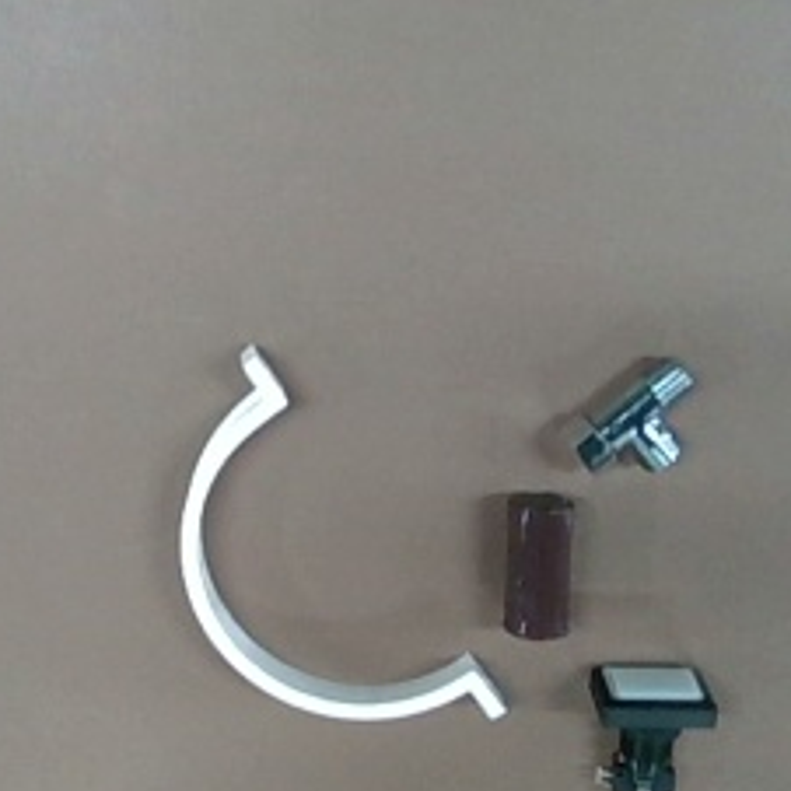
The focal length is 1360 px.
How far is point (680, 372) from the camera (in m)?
0.584
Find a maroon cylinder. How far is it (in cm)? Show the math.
Location: (537, 523)
Opposite edges: (539, 495), (539, 638)
Apparent size = 638 - 495 = 143 px
Actual size: about 6.4 cm
Distance = focal length * actual size / apparent size = 1360 * 6.4 / 143 = 60.9 cm
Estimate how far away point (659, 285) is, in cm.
59.4
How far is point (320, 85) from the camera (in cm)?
58.4
